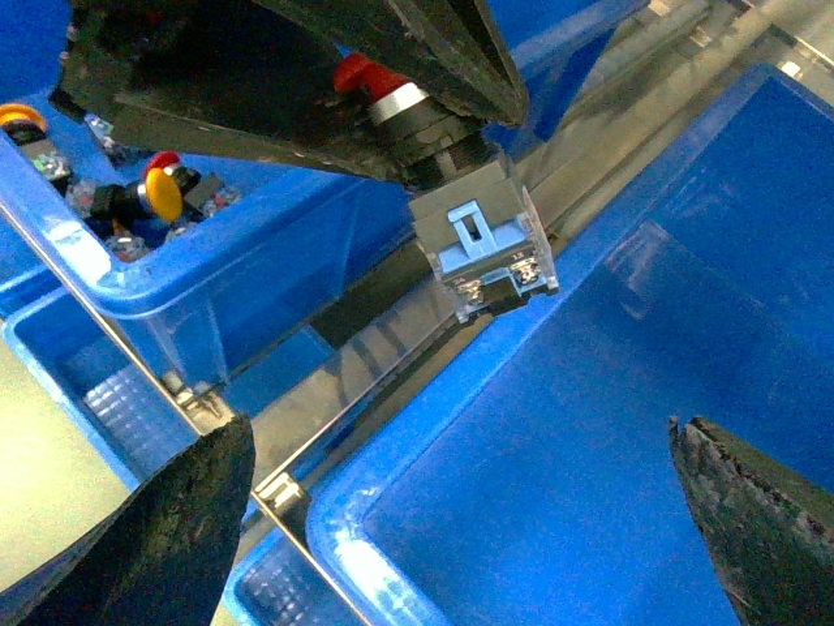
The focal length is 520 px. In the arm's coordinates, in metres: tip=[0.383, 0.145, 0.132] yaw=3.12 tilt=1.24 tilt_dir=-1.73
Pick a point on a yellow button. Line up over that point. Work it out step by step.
Yellow button: at (163, 194)
Spot straight below the gripper: (322, 564)
Error right in the image ≈ -0.127 m
Error up in the image ≈ 0.265 m
Image right, in the arm's axes = (cos(yaw), sin(yaw)) = (cos(3.12), sin(3.12)) = (-1.000, 0.022)
Image up, in the arm's axes = (-sin(yaw), cos(yaw)) = (-0.022, -1.000)
Move = error right × image right + error up × image up = -0.127 × (-1.000, 0.022) + 0.265 × (-0.022, -1.000) = (0.121, -0.268) m
Target = tip + move = (0.383, 0.145) + (0.121, -0.268) = (0.504, -0.123) m
Distance to move = √(0.121² + (-0.268)²) = 0.294 m
Lined up to begin with (within 0.02 m)? 0.294 ≥ 0.02, so no
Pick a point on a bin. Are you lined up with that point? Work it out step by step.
Bin: at (516, 498)
Spot straight below the gripper: (322, 564)
Error right in the image ≈ 0.161 m
Error up in the image ≈ 0.087 m
Image right, in the arm's axes = (cos(yaw), sin(yaw)) = (cos(3.12), sin(3.12)) = (-1.000, 0.022)
Image up, in the arm's axes = (-sin(yaw), cos(yaw)) = (-0.022, -1.000)
Move = error right × image right + error up × image up = 0.161 × (-1.000, 0.022) + 0.087 × (-0.022, -1.000) = (-0.163, -0.083) m
Target = tip + move = (0.383, 0.145) + (-0.163, -0.083) = (0.220, 0.062) m
Distance to move = √((-0.163)² + (-0.083)²) = 0.183 m
Lined up (within 0.02 m)? 0.183 ≥ 0.02, so no
